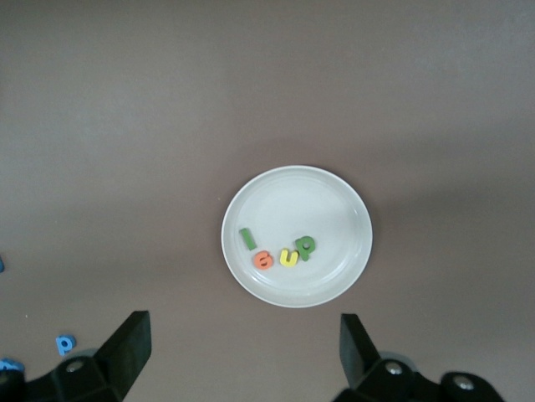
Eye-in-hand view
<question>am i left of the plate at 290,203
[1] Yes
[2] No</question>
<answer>1</answer>
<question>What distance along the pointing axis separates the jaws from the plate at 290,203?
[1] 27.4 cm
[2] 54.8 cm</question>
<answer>1</answer>
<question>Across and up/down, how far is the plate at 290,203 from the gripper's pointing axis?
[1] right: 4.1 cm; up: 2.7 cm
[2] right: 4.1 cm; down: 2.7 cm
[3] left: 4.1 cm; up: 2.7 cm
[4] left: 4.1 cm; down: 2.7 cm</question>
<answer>1</answer>
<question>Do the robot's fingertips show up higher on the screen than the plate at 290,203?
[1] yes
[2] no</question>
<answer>2</answer>
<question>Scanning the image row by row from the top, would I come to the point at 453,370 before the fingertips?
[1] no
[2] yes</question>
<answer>1</answer>
